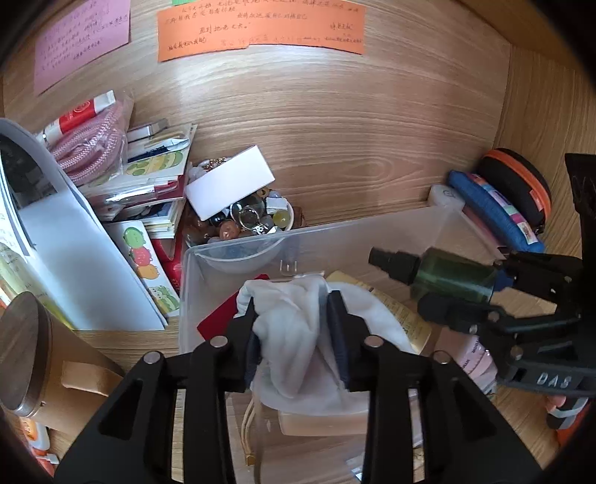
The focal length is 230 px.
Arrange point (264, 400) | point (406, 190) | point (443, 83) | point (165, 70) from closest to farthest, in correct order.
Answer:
1. point (264, 400)
2. point (165, 70)
3. point (443, 83)
4. point (406, 190)

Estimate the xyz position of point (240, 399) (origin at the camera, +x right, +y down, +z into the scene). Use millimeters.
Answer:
(-44, 121, 141)

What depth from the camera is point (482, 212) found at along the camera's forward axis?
25.9 centimetres

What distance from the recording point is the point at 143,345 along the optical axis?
0.165m

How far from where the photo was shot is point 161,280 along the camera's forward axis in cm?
15.9

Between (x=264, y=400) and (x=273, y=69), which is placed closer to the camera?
(x=264, y=400)

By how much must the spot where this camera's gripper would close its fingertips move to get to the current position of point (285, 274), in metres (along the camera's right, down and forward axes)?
(-0.011, -0.004, 0.079)

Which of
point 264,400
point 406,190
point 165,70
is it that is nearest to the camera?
point 264,400

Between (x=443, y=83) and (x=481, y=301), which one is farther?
(x=443, y=83)

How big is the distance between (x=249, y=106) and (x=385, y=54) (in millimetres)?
167

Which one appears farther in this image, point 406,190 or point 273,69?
point 406,190

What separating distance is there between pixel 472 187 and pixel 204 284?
0.380 meters

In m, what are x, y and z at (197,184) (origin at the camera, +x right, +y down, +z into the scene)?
(-0.080, -0.046, 0.168)

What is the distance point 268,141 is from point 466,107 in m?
0.311

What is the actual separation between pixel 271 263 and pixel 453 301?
0.142m

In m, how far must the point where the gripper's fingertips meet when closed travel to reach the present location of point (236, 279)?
0.085

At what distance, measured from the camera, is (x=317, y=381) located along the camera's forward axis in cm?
8.6

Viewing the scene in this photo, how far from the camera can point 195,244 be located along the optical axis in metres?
0.186

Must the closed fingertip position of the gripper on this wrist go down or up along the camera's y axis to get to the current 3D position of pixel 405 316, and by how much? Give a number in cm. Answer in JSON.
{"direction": "down", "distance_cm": 2.6}

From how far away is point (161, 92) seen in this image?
0.519ft

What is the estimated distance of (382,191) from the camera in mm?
313

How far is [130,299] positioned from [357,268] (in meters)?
0.214

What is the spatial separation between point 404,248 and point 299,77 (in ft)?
0.684

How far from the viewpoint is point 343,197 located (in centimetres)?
30.1

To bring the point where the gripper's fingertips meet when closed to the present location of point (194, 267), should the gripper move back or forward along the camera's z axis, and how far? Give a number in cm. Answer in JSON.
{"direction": "forward", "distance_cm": 2.3}

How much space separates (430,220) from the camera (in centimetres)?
20.6

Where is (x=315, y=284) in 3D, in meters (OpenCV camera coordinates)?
(0.009, 0.021, 0.112)
